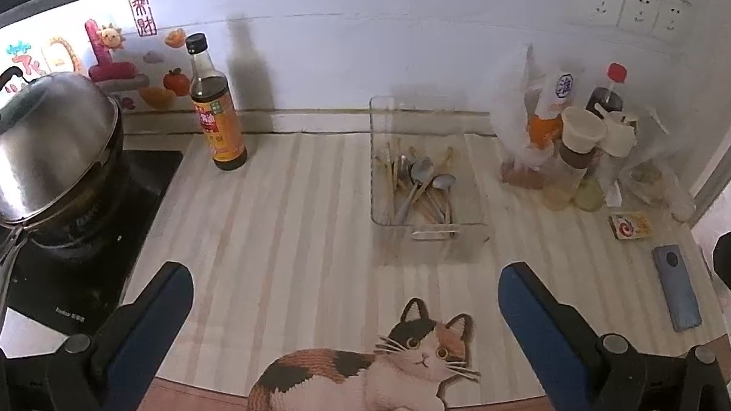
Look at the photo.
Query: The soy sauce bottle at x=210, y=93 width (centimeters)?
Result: 6.0 centimetres
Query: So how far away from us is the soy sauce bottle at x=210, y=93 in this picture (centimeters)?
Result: 53.8 centimetres
